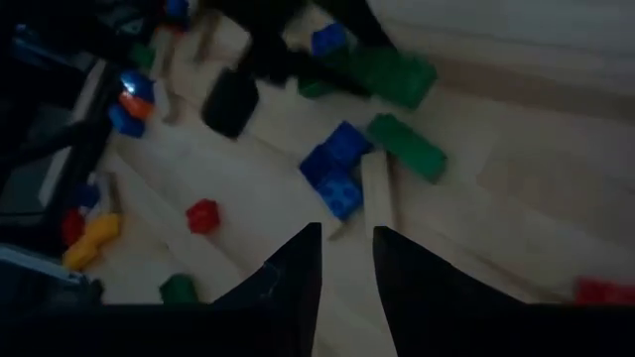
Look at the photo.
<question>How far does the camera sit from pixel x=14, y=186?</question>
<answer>758 mm</answer>
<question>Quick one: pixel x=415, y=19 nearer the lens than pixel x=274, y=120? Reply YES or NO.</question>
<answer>YES</answer>
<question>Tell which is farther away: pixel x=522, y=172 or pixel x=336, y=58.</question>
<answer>pixel x=336, y=58</answer>
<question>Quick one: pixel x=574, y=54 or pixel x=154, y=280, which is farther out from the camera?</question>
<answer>pixel x=154, y=280</answer>
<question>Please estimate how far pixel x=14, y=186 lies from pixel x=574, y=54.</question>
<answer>1055 mm</answer>
